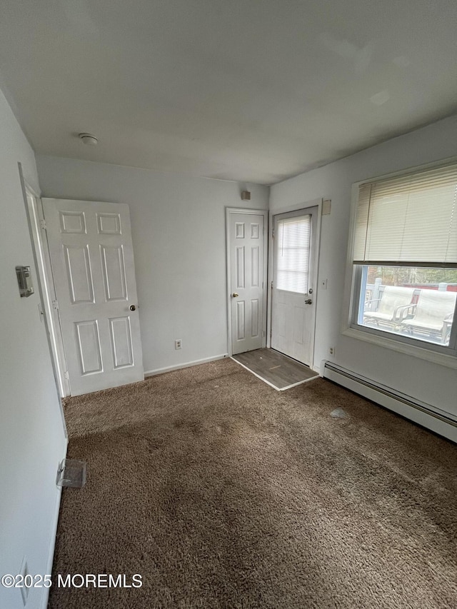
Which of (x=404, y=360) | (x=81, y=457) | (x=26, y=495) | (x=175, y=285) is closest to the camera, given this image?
(x=26, y=495)

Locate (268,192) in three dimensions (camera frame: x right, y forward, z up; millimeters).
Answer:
(588, 3701, 1662)

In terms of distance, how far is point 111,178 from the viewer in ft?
8.84

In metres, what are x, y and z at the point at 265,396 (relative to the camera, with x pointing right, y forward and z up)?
(0.40, 2.72, -1.00)

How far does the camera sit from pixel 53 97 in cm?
152

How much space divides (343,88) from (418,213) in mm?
1233

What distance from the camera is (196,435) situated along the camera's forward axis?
215 centimetres

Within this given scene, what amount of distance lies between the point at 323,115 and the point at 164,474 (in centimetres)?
277

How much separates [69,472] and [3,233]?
5.46 ft

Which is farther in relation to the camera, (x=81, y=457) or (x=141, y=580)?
(x=81, y=457)

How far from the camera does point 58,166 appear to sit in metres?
2.47

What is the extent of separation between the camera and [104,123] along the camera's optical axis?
184 centimetres

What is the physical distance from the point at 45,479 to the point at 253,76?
2475 mm

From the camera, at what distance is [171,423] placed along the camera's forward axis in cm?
232

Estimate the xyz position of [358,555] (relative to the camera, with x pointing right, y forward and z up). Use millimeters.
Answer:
(665, 1281, -1287)

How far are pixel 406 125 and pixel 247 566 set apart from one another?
10.1ft

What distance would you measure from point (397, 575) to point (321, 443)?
2.84 ft

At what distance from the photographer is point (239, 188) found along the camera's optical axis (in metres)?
3.46

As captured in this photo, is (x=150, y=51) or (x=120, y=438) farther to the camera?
(x=120, y=438)

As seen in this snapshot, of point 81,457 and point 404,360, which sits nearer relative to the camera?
point 81,457

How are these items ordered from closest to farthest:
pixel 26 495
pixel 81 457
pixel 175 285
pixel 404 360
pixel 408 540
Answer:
1. pixel 26 495
2. pixel 408 540
3. pixel 81 457
4. pixel 404 360
5. pixel 175 285

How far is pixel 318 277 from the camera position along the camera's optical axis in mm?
3080

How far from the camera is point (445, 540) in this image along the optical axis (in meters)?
1.34
